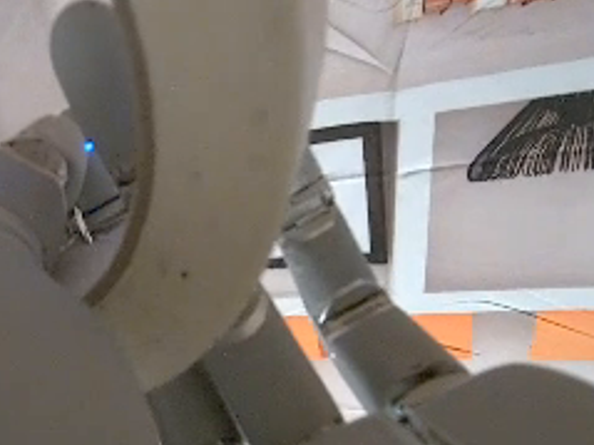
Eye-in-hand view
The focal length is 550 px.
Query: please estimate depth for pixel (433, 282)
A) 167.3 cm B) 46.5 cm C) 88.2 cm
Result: B)
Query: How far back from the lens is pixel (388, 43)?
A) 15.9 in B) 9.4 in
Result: A)
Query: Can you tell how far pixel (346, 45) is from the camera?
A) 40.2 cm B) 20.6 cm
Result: A)
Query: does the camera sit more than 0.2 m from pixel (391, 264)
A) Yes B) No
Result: A)
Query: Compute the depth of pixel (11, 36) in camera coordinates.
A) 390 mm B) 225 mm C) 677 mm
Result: A)
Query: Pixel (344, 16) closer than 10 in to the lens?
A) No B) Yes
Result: A)
